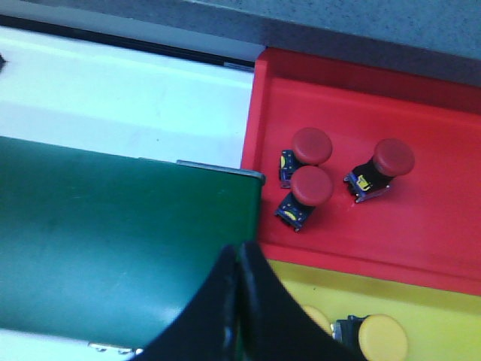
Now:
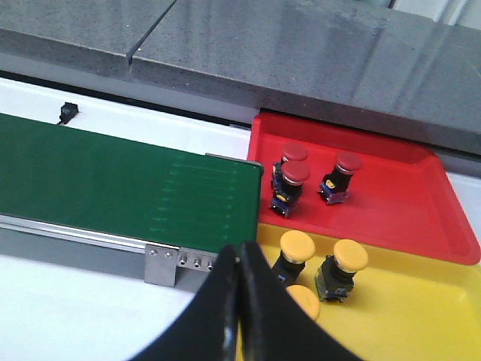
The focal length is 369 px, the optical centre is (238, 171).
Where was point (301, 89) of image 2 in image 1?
[330, 17]
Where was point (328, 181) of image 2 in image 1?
[360, 178]
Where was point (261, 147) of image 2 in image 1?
[267, 105]
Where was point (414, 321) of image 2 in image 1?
out of view
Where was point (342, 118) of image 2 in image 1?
[391, 61]
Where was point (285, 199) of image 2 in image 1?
[296, 219]
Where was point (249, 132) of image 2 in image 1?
[251, 78]
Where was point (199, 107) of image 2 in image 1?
[177, 42]
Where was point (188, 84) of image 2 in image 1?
[153, 14]
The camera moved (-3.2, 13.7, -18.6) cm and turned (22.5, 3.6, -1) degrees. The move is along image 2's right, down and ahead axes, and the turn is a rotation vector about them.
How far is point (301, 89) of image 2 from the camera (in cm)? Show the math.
In image 1: (330, 17)
Lens distortion: small
Corrected for the turn = (330, 17) rotated by (-22.5, -3.6, 1) degrees = (301, 172)
Parallax in y = 172 - 89 = 83 px
Pixels from centre = 172 - 171 = 1 px
Depth = (focal length * move down - pixels from centre * move ahead) / parallax = (369 * 13.7 - 1 * (-18.6)) / 83 = (5055.3 - (-18.6)) / 83 = 5073.9 / 83 = 61.1 cm
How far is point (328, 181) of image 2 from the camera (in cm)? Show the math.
In image 1: (360, 178)
Lens distortion: small
Corrected for the turn = (360, 178) rotated by (-22.5, -3.6, 1) degrees = (343, 333)
Parallax in y = 333 - 181 = 152 px
Pixels from centre = 333 - 171 = 162 px
Depth = (focal length * move down - pixels from centre * move ahead) / parallax = (369 * 13.7 - 162 * (-18.6)) / 152 = (5055.3 - (-3013.2)) / 152 = 8068.5 / 152 = 53.1 cm
